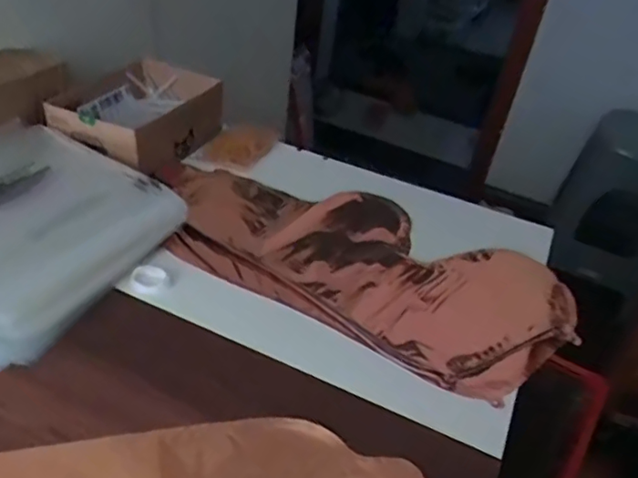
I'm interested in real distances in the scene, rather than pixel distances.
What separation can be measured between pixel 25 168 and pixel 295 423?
0.372 m

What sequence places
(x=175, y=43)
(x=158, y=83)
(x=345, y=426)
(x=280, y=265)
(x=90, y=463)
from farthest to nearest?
(x=175, y=43) > (x=158, y=83) > (x=280, y=265) > (x=345, y=426) > (x=90, y=463)

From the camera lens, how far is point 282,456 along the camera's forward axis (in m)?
0.389

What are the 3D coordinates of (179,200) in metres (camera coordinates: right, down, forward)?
(-0.139, -0.038, 0.562)

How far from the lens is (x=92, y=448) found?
0.370m

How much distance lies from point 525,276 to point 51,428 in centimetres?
44.6

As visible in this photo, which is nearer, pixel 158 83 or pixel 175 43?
pixel 158 83

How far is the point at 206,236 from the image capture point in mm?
572

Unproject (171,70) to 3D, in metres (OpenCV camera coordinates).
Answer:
(-0.194, -0.222, 0.753)

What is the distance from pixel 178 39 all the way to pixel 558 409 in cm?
83.3

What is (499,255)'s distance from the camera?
1.962 ft

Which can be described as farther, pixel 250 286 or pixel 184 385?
pixel 250 286

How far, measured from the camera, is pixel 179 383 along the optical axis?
426mm

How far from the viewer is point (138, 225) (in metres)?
0.530

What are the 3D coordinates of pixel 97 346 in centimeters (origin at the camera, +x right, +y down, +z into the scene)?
(-17.8, 8.6, 44.8)

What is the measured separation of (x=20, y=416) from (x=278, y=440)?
181mm

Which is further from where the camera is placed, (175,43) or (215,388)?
(175,43)

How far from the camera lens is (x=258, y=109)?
129.8 centimetres

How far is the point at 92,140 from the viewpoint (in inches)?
24.13

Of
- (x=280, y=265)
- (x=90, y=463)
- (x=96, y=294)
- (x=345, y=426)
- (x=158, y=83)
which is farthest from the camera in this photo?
(x=158, y=83)

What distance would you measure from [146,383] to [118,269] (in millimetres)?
123

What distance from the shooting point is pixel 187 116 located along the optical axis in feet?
2.200

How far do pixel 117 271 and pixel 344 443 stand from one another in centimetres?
25.0
